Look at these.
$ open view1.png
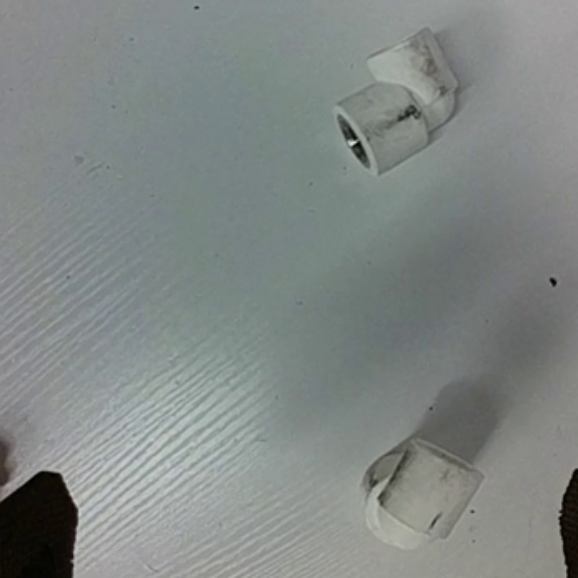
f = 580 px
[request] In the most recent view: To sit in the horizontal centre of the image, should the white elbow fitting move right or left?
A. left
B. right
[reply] A.
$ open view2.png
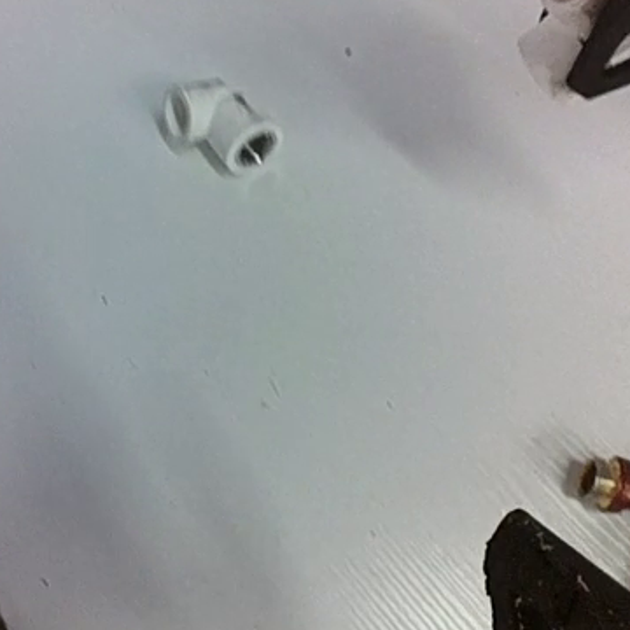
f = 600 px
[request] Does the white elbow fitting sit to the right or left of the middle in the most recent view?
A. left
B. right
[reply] A.
